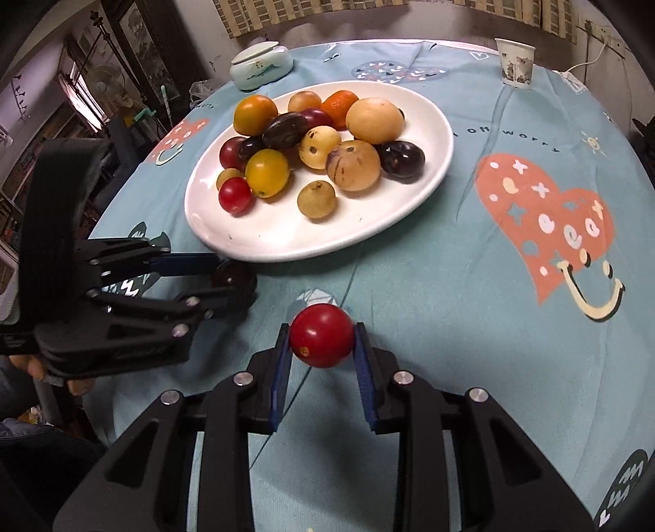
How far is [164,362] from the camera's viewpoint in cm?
9.4

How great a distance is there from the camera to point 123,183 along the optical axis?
1490 millimetres

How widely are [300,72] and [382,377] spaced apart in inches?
20.80

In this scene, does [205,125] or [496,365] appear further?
[205,125]

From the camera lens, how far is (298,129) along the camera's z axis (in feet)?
0.590

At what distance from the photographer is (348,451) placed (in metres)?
0.113

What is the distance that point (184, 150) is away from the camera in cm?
34.0

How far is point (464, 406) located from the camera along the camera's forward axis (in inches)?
2.44

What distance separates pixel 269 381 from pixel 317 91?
31.7 cm

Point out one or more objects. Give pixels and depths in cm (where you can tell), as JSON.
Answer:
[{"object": "red cherry tomato", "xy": [321, 343], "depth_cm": 10.2}, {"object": "pale lidded ceramic dish", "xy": [259, 66], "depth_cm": 35.9}, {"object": "dark purple fruit", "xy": [227, 275], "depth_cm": 16.7}, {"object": "paper cup", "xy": [516, 61]}, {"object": "white plate", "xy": [283, 242], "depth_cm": 18.4}]

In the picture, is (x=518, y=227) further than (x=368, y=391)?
Yes

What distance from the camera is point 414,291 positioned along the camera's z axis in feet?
0.485

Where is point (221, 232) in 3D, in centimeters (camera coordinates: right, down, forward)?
(-8.6, -2.9, 19.7)

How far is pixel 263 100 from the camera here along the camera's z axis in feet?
0.570

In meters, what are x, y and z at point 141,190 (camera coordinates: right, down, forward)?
(-0.307, -0.129, 0.327)

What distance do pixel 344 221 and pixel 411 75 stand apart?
319 mm

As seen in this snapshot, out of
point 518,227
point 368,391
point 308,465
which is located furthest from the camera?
point 518,227

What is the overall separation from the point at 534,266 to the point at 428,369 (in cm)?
10.4
